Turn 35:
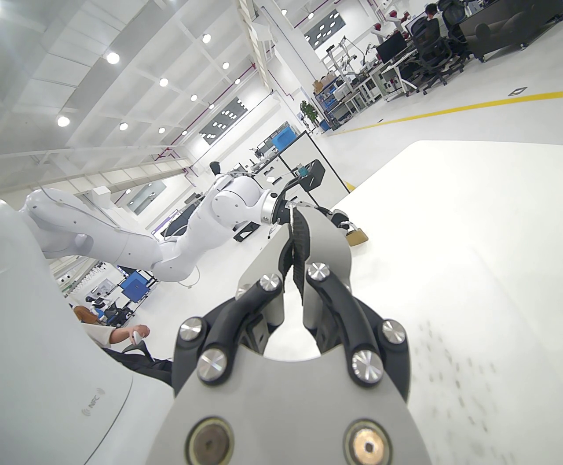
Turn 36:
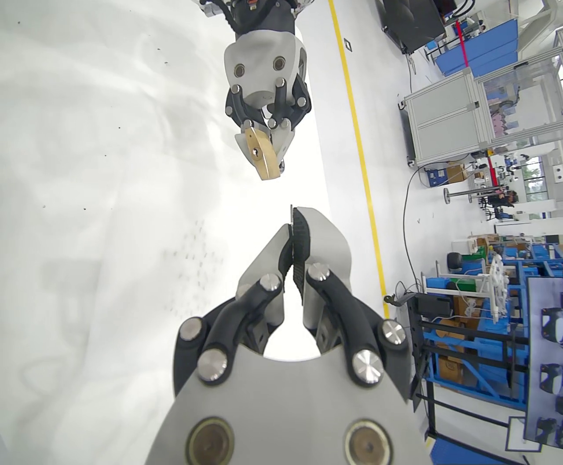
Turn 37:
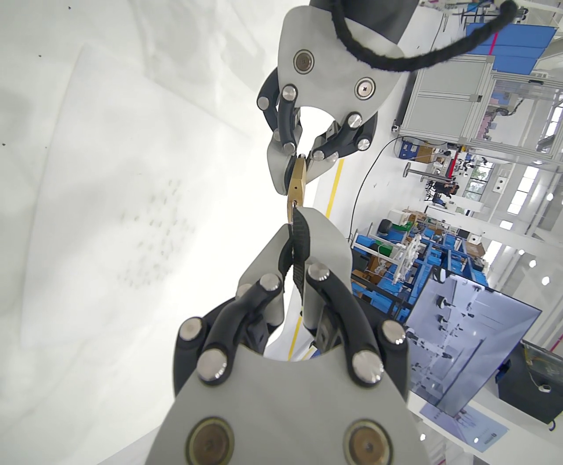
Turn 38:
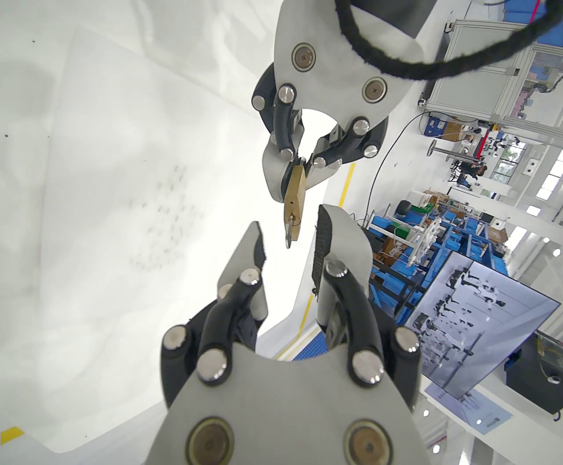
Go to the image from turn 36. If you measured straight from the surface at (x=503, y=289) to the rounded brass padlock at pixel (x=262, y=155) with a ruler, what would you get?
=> Just about 3.3 metres.
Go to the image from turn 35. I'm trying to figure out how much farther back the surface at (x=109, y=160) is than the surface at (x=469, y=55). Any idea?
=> I'd say 1.5 metres.
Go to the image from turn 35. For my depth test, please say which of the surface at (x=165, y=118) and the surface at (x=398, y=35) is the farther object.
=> The surface at (x=165, y=118) is the more distant one.
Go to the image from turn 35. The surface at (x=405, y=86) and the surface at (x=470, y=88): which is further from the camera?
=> My answer is the surface at (x=405, y=86).
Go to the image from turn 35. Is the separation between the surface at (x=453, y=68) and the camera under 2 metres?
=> No
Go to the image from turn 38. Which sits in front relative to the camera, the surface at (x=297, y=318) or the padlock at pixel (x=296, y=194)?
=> Pretty sure it's the padlock at pixel (x=296, y=194).
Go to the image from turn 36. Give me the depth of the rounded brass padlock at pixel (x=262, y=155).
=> 0.2 metres from the camera.
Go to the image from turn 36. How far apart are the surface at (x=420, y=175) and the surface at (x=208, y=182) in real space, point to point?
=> ~3.6 metres
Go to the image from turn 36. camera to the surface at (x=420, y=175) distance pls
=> Approximately 3.1 metres.
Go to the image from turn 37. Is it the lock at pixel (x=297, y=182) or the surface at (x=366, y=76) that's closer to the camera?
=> Going with the surface at (x=366, y=76).
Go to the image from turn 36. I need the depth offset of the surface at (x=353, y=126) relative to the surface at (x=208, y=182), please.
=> Looks like 1.7 metres.
